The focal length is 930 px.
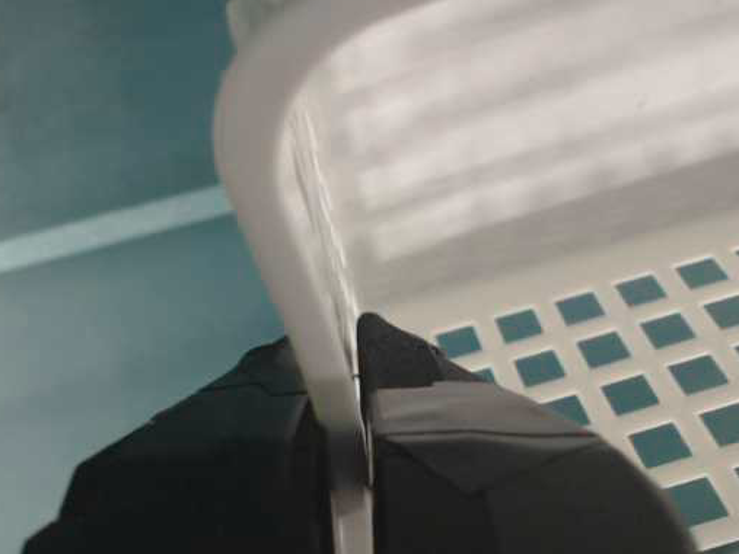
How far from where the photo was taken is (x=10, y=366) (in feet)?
1.398

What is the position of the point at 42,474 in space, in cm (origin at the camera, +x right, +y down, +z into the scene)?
(-16.3, 9.9, 45.5)

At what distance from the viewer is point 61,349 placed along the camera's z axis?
0.424 metres

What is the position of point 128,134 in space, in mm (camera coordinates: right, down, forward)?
(-98, -58, 375)

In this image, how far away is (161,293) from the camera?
41.6cm

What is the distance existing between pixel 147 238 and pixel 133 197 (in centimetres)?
2.1

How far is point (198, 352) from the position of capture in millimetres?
434

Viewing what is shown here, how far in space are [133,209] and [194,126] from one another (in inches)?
1.81

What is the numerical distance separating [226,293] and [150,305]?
35 millimetres

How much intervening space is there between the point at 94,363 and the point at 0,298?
0.170ft

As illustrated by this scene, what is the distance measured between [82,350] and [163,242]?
69mm

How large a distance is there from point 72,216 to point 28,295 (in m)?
0.046

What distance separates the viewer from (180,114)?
375mm

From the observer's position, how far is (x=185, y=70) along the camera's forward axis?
0.367 meters

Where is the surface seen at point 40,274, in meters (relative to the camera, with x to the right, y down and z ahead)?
(-0.145, -0.001, 0.403)

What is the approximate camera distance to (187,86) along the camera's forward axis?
0.370 metres

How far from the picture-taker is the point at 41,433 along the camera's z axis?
0.445 m

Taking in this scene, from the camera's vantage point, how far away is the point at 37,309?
16.23 inches
